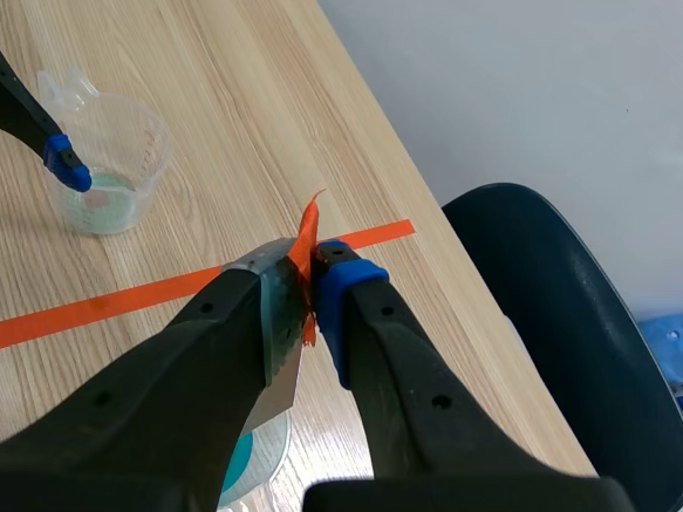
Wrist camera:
In this image, the depth of the surface at (x=616, y=254) is roughly 140.1 cm.
The surface at (x=592, y=223) sits 129.7 cm from the camera.
The distance from the camera to the surface at (x=446, y=393) comes out to 6.8 cm.
Of the surface at (x=458, y=33) and the surface at (x=644, y=232), the more remote from the camera is the surface at (x=644, y=232).
From the viewpoint of this photo, the surface at (x=466, y=75) is 98.0 cm away.
